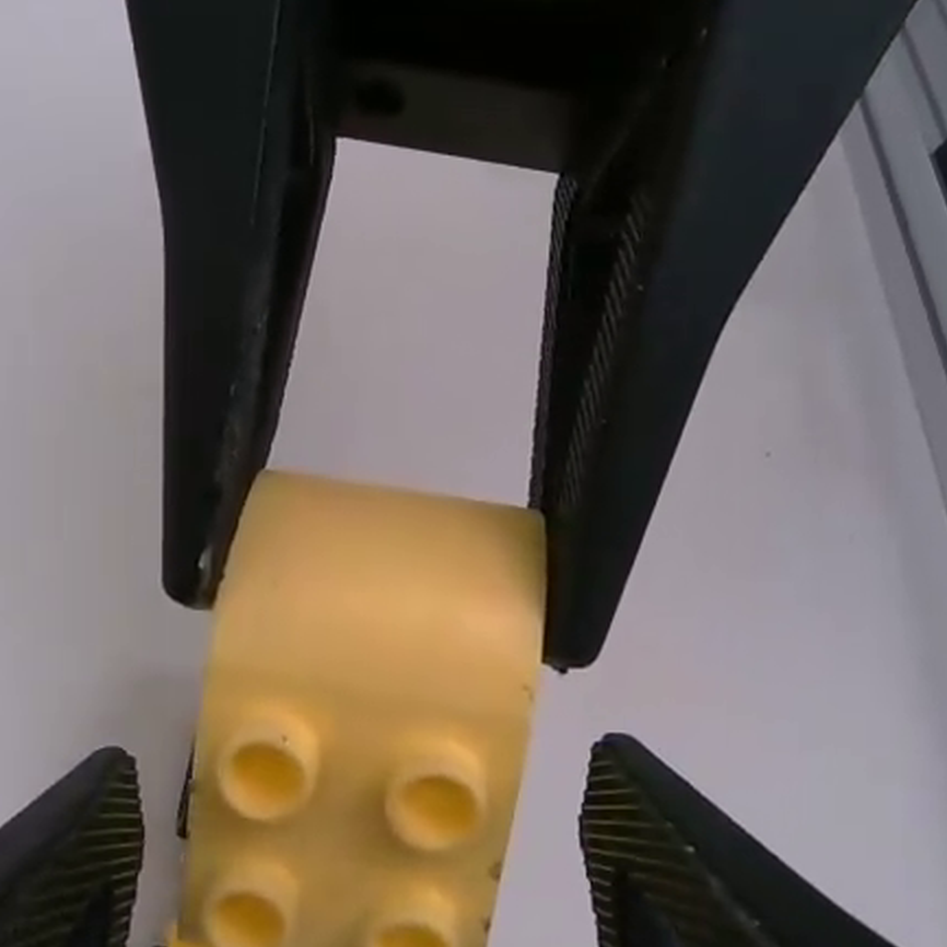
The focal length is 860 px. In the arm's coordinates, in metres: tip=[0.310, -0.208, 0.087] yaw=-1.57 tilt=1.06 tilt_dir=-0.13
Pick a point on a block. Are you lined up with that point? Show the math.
Block: pixel (366, 714)
Spot straight below the gripper: (366, 788)
Error right in the picture ≈ -0.005 m
Error up in the picture ≈ 0.002 m
Picture right, in the arm's axes = (cos(yaw), sin(yaw)) = (cos(-1.57), sin(-1.57)) = (0.001, -1.000)
Picture up, in the arm's axes = (-sin(yaw), cos(yaw)) = (1.000, 0.001)
Move = error right · picture right + error up · picture up = -0.005 · (0.001, -1.000) + 0.002 · (1.000, 0.001) = (0.002, 0.005) m
New position = tip + move = (0.310, -0.208) + (0.002, 0.005) = (0.312, -0.203) m
Length of the move = √(0.002² + 0.005²) = 0.005 m
Lined up (within 0.02 m)? 0.005 < 0.02, so yes
